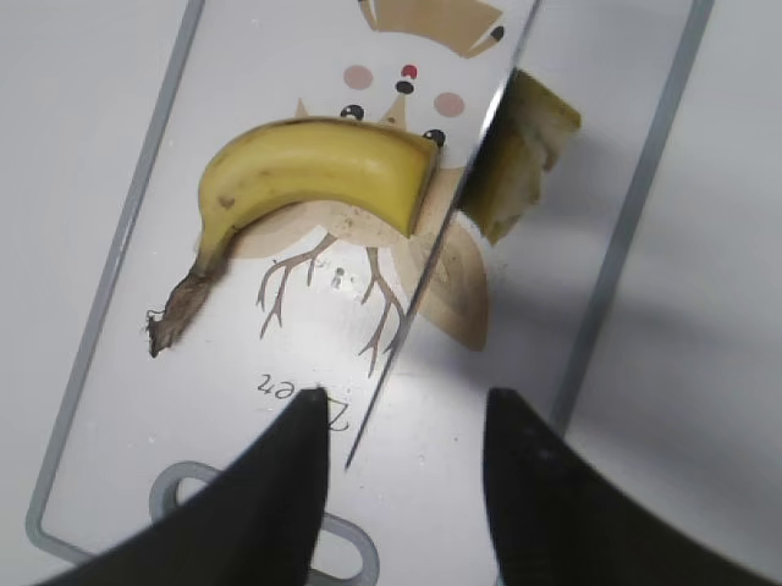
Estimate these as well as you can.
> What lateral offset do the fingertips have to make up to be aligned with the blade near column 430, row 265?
Right 1.3 cm
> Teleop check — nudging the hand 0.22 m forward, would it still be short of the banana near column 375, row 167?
No
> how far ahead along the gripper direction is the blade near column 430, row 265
14.8 cm
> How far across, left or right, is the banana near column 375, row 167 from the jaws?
Left 1.0 cm
